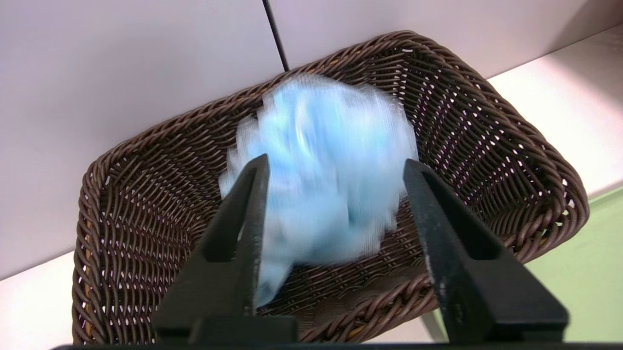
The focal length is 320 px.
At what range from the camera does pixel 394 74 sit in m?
0.28

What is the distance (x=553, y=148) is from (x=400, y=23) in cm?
15.5

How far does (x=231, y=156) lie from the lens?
10.94 inches

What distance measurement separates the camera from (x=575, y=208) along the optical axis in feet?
0.55

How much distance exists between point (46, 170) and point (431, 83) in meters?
0.32

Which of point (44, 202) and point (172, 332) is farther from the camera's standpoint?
point (44, 202)

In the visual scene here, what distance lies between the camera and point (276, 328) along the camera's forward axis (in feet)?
0.20

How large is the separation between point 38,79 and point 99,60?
4.0 centimetres

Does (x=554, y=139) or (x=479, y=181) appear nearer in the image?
(x=479, y=181)

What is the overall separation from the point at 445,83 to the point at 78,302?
0.940 feet

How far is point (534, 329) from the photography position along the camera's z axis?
2.65 inches

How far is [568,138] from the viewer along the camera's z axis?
29.8 centimetres

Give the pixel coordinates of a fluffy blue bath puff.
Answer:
(320, 141)

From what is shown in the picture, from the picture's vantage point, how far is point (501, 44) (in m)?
0.33

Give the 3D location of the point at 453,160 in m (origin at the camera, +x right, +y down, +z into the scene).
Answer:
(0.117, -0.014, 0.257)

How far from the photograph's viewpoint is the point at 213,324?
0.207 ft

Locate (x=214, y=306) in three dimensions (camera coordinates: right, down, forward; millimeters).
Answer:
(-22, 29, 70)

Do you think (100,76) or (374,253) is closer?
(100,76)
